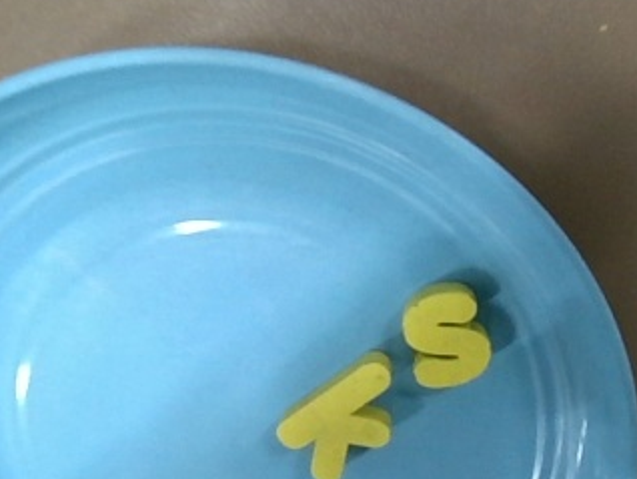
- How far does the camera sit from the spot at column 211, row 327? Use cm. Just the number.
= 19.5
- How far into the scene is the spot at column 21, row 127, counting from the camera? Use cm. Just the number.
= 17.5
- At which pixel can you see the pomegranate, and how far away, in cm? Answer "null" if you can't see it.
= null
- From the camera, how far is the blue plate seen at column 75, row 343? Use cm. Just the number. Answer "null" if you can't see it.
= 20.0
